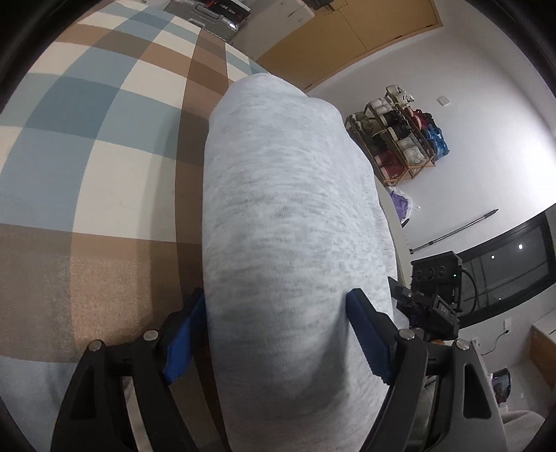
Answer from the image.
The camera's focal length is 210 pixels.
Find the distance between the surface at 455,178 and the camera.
I'd say 106.5 cm.
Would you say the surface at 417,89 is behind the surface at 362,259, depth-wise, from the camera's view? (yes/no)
Yes
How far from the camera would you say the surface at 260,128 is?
That's 11.7 cm.
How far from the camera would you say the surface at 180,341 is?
Roughly 7.1 cm.
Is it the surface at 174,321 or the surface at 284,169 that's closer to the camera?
I'd say the surface at 174,321.
